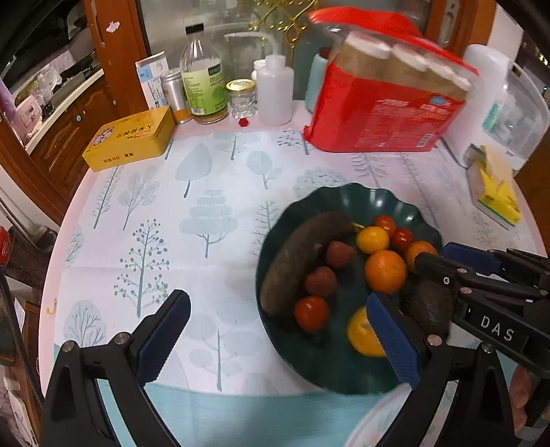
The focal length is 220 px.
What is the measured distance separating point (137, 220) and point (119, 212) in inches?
1.75

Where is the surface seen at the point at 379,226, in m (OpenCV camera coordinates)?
(0.121, 0.003, 0.237)

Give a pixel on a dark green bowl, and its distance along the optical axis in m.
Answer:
(348, 196), 0.262 m

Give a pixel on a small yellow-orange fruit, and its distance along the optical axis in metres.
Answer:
[372,239], 0.220 metres

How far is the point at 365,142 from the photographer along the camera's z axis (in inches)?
12.32

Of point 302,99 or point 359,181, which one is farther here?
point 302,99

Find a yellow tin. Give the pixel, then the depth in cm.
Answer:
[130,139], 29.6 cm

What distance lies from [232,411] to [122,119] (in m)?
0.516

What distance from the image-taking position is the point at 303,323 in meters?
0.181

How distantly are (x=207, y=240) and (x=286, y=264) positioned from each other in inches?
4.30

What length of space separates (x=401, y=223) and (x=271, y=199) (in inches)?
6.86

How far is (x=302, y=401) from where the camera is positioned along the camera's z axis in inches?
6.44

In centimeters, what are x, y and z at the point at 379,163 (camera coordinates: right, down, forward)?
(17.3, -10.2, 32.9)

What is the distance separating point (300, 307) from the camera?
0.606 feet

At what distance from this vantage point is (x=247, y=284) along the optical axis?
228 millimetres

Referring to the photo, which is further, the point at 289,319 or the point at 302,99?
the point at 302,99

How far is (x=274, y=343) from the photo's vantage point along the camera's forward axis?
0.566 feet

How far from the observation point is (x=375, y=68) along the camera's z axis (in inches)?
7.53

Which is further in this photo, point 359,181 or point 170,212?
point 359,181

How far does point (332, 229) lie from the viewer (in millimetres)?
224

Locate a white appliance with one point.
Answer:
(502, 107)

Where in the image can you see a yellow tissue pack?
[495,200]
